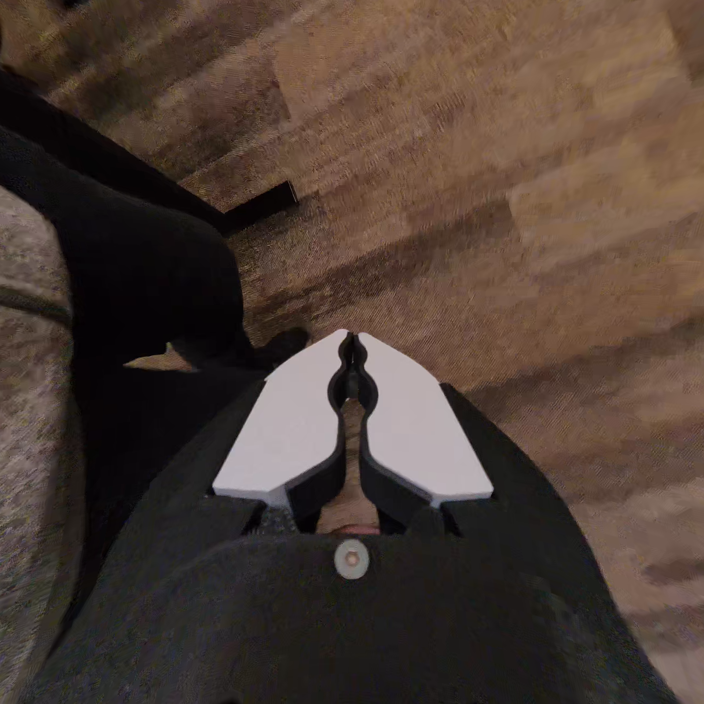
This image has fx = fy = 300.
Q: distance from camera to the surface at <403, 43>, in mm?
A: Approx. 886 mm
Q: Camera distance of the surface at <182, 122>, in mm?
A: Approx. 1034 mm
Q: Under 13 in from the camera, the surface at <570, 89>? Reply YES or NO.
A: NO
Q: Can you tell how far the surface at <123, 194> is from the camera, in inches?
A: Approx. 13.8 in
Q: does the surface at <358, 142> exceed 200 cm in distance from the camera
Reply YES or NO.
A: NO
